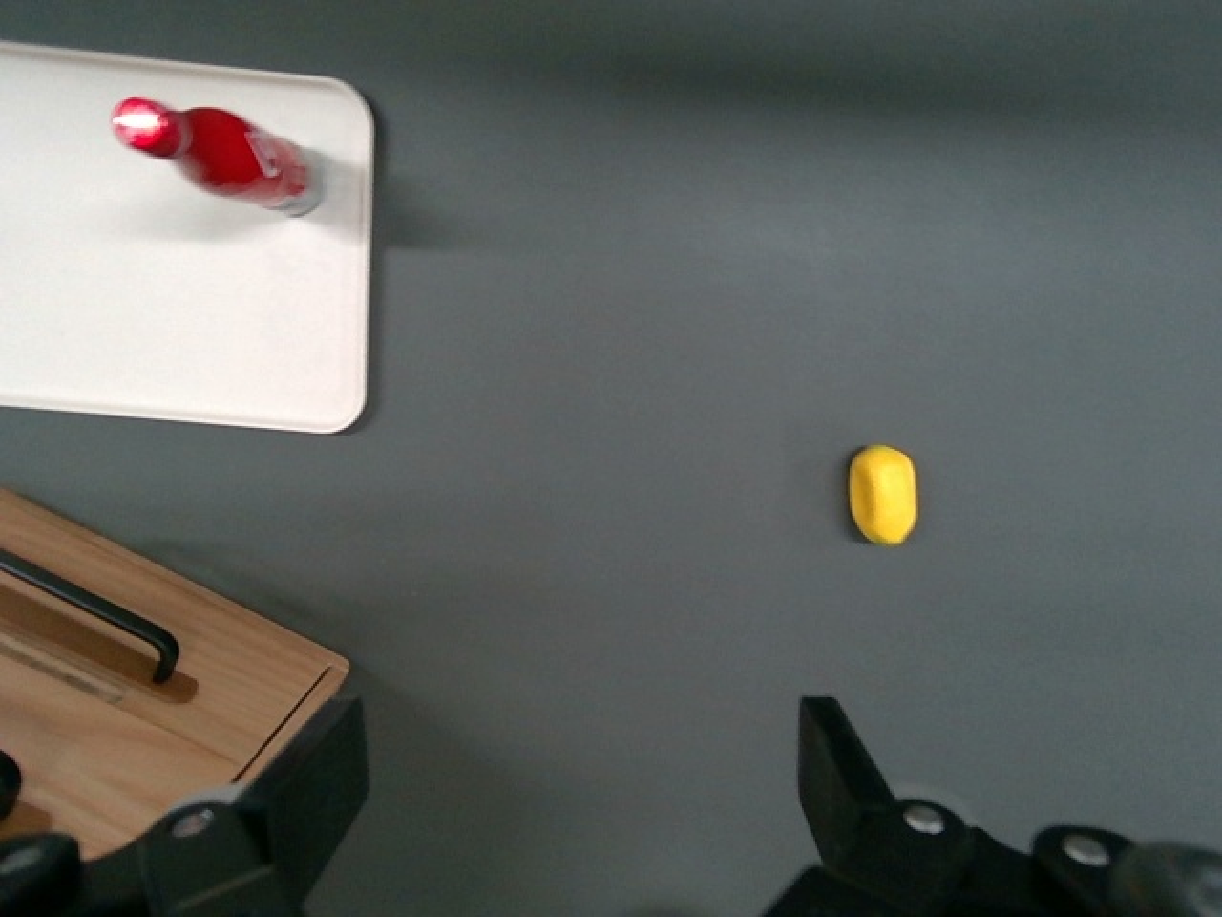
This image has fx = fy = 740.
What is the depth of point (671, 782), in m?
0.679
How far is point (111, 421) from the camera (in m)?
0.594
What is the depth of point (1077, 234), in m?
0.588
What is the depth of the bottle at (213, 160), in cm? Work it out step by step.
Actual span ≈ 5.0 cm
Edges: (200, 186), (236, 115)
Span in the image = sqrt((236 - 200)^2 + (186 - 115)^2) = 80 px
Distance = focal length * actual span / span in the image = 740 * 5.0 / 80 = 46.2 cm
